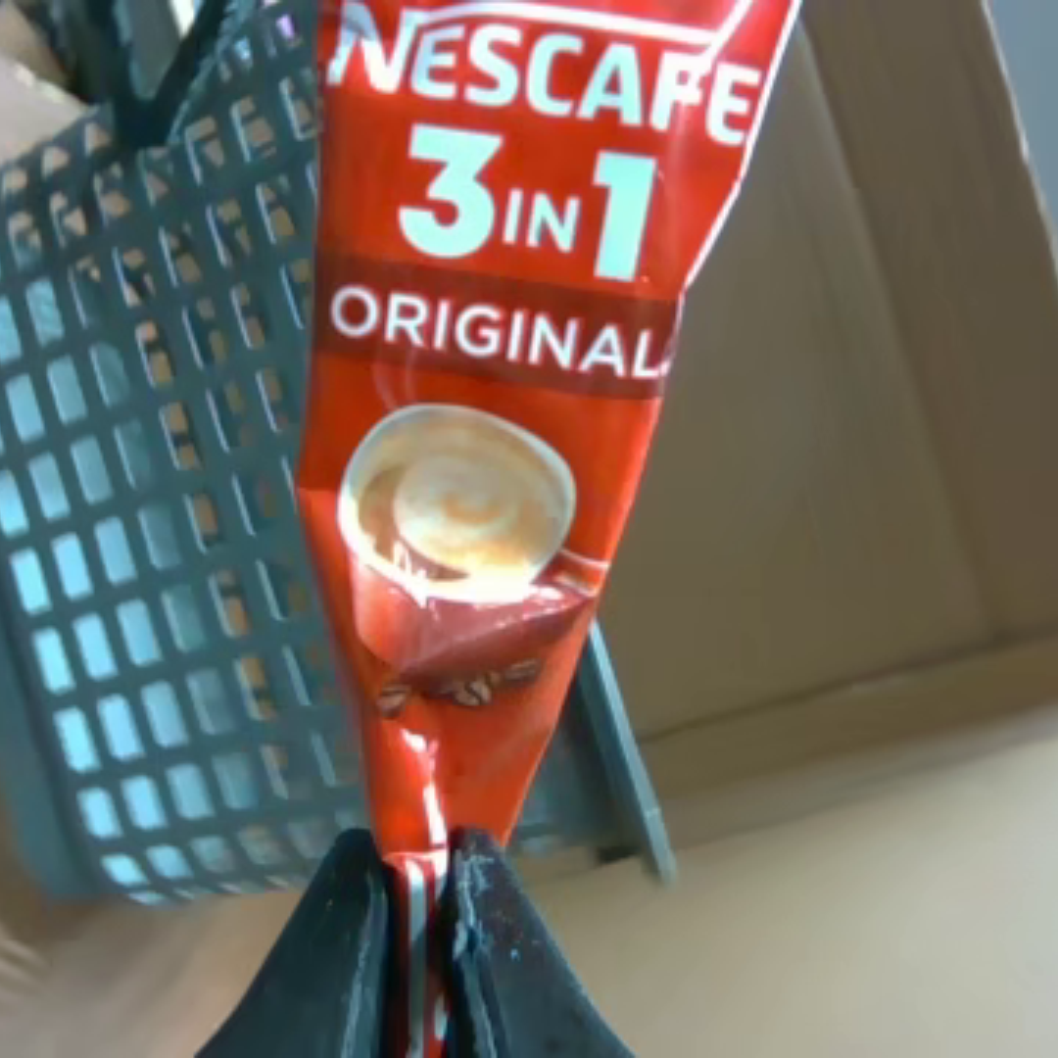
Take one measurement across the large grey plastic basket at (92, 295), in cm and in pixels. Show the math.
Actual span ~ 33.2 cm
Edge pixels: (88, 120), (136, 897)
Apparent span = sqrt((136 - 88)**2 + (897 - 120)**2) = 778 px
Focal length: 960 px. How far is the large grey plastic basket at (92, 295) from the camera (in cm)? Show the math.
Depth = focal length * actual span / apparent span = 960 * 33.2 / 778 = 41.0 cm
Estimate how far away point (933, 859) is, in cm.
72.4
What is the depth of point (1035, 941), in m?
0.610
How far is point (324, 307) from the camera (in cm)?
7.8
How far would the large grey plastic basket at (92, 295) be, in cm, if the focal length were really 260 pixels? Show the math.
Depth = focal length * actual span / apparent span = 260 * 33.2 / 778 = 11.1 cm
